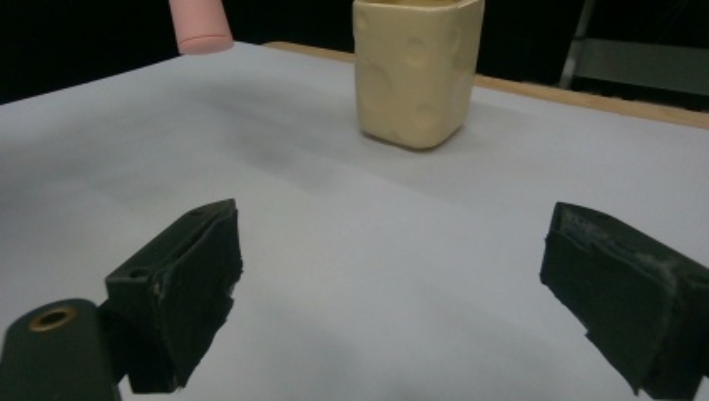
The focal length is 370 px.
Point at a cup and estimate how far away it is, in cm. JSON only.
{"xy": [417, 35], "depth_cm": 24.9}
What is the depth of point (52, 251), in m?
0.23
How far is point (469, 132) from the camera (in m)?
0.33
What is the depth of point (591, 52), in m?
1.43
